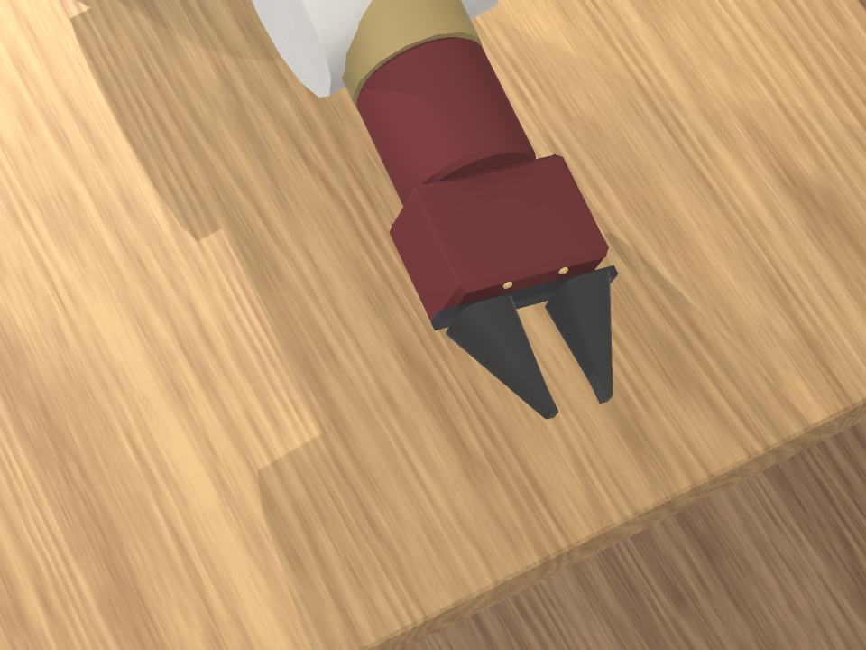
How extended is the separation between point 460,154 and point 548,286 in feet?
0.27

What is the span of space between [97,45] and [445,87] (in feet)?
1.10

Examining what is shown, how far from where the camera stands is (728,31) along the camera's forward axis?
1314 millimetres

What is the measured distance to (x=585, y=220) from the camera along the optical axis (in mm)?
1083

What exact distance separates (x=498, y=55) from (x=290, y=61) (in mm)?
189

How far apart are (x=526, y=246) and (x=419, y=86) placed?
0.10 metres

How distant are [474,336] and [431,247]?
0.05m

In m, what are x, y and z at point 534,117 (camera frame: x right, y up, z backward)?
(0.063, 0.128, -1.287)

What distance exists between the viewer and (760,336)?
1.21m

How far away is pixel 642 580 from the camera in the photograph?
6.782 ft

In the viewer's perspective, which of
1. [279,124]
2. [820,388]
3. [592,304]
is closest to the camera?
[592,304]

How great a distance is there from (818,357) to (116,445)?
40.6 centimetres

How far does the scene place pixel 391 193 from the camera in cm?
126.3

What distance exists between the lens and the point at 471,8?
1137 mm

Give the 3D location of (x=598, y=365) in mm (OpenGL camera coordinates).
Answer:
(84, -20, -1061)

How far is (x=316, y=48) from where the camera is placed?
3.624 feet

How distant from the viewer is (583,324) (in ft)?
3.49

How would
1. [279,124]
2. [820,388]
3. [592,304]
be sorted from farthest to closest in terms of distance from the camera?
[279,124]
[820,388]
[592,304]

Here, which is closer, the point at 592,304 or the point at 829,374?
the point at 592,304

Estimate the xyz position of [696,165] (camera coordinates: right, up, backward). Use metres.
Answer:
(0.161, 0.097, -1.267)

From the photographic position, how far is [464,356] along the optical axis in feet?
3.96

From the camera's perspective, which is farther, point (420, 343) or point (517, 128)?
point (420, 343)
